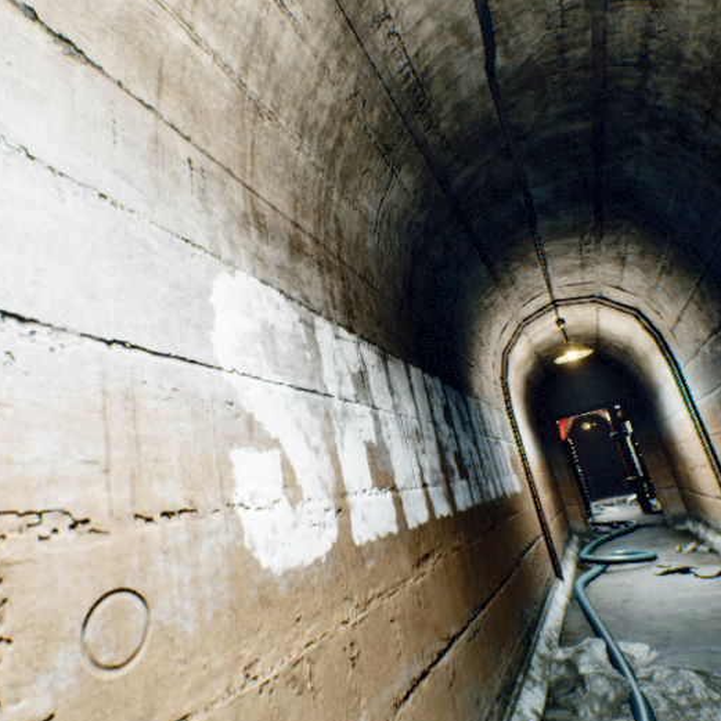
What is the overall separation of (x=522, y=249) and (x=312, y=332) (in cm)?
294

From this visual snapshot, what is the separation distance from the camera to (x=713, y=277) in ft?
9.54

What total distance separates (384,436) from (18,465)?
1.36m

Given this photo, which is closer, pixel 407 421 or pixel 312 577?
pixel 312 577

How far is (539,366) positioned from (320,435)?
6737mm

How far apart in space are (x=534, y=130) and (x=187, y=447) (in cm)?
266

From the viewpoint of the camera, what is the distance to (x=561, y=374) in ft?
27.3

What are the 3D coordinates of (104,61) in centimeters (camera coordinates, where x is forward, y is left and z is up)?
(105, 59, 69)

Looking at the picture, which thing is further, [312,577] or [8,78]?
[312,577]

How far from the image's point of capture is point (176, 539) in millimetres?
808

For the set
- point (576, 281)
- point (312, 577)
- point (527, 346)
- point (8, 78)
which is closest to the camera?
point (8, 78)

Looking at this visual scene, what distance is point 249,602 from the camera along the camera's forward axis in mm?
910

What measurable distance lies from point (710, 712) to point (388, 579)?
1.85 m

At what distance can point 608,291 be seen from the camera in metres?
4.76

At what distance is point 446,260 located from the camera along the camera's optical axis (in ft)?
10.7

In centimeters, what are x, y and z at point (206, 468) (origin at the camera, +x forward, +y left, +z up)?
(93, 33, -24)

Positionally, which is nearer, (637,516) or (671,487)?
(671,487)

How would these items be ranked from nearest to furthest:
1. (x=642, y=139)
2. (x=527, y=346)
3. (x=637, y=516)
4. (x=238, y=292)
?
(x=238, y=292) < (x=642, y=139) < (x=527, y=346) < (x=637, y=516)

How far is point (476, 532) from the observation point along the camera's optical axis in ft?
8.45

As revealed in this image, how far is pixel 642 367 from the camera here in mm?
6336

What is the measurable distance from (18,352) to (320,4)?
1612 mm

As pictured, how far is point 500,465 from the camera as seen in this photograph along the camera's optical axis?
3846mm

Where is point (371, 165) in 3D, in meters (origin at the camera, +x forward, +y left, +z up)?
(2.21, -0.05, 0.93)
